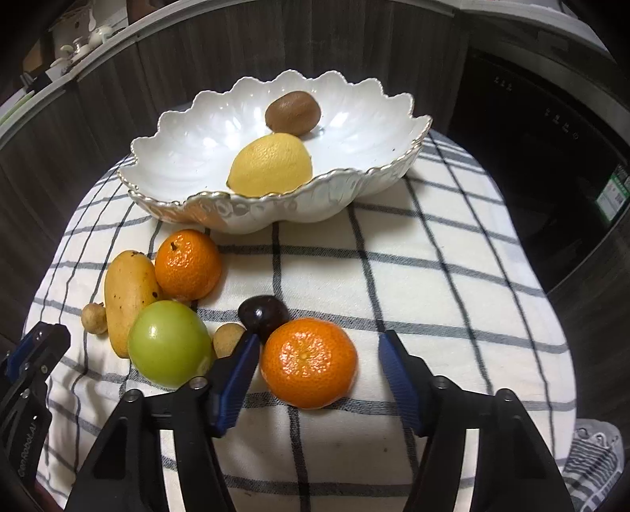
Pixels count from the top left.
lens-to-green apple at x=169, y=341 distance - 0.095 m
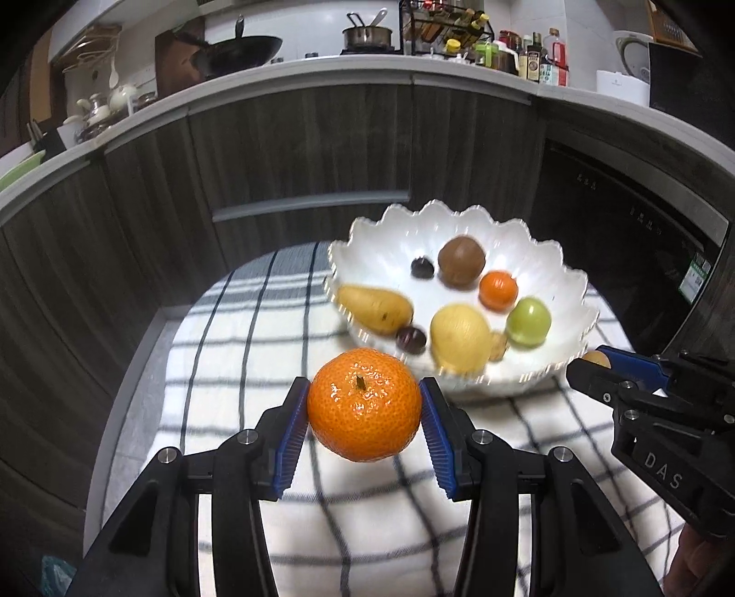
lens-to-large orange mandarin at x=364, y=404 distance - 0.094 m
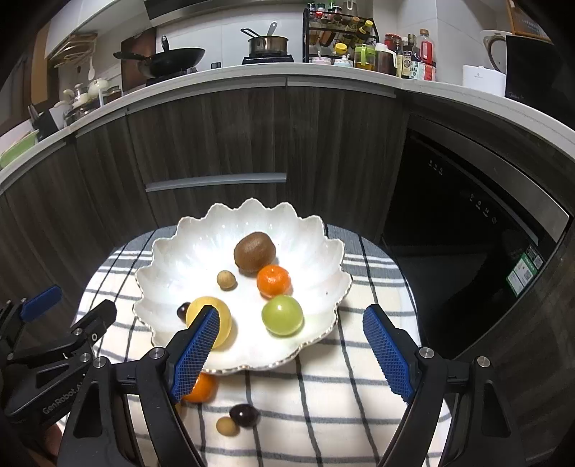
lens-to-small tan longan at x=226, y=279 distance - 0.302 m
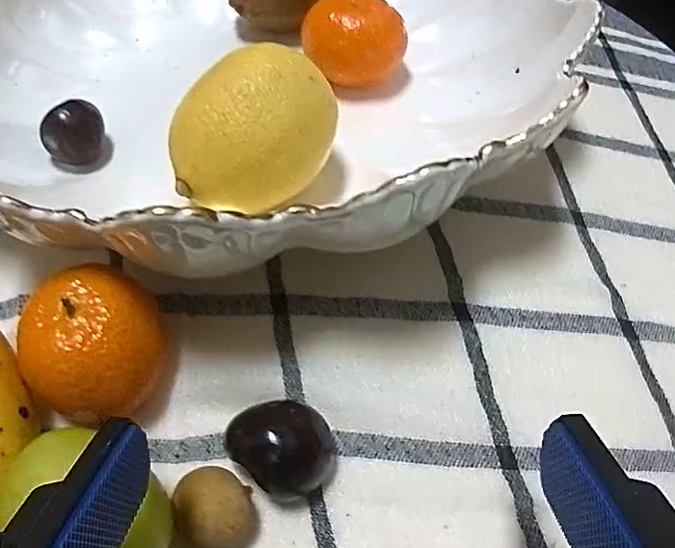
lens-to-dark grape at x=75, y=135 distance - 0.214 m
